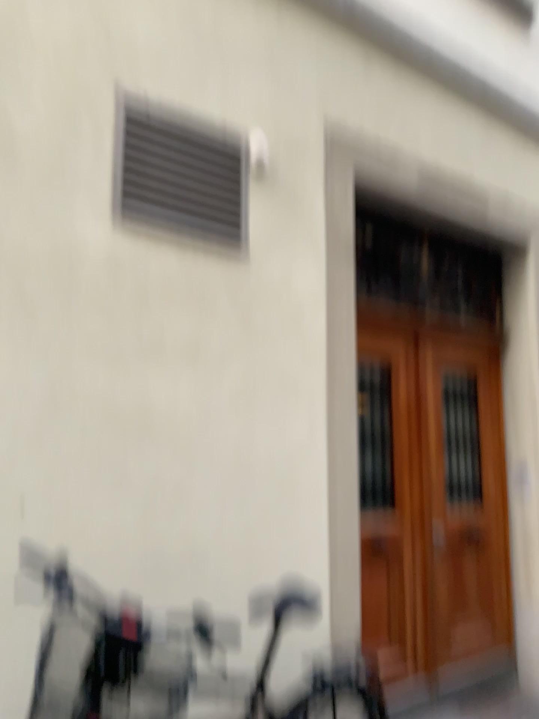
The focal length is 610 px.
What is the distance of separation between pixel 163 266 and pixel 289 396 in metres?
0.78

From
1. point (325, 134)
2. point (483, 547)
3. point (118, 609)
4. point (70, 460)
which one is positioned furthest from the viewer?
point (483, 547)

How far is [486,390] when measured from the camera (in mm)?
4023

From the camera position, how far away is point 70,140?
213 centimetres

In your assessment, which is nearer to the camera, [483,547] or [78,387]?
[78,387]

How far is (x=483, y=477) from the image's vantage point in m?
3.93

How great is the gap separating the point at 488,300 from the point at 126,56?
10.0 ft

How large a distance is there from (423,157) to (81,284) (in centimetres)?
213

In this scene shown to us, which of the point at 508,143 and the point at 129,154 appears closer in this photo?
the point at 129,154

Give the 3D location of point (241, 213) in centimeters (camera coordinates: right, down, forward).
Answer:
(-12, -61, 257)

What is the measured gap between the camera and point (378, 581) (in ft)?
10.9

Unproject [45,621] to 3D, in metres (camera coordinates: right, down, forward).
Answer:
(-0.58, 0.68, 1.57)

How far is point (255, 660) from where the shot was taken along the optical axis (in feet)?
7.73

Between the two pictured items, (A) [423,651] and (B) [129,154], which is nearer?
(B) [129,154]

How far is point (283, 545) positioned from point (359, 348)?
128 cm

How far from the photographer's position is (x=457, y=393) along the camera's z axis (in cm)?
389

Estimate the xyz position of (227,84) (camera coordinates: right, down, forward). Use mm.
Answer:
(-184, -1165, 2592)

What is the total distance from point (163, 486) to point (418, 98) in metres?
2.56

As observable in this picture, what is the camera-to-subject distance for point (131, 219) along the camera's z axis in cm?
226

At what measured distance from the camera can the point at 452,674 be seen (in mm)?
3496

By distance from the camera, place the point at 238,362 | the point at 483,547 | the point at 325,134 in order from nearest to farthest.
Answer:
the point at 238,362, the point at 325,134, the point at 483,547

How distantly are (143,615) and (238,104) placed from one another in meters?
2.07

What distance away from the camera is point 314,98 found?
2895 millimetres
